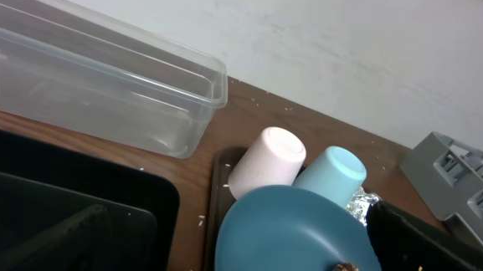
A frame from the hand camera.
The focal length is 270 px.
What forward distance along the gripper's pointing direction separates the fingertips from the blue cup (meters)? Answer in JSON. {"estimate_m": 0.184}
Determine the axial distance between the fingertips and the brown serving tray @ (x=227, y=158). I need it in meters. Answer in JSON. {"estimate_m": 0.243}
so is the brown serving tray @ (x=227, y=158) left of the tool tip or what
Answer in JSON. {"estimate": true}
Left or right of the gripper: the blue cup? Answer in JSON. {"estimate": "right"}
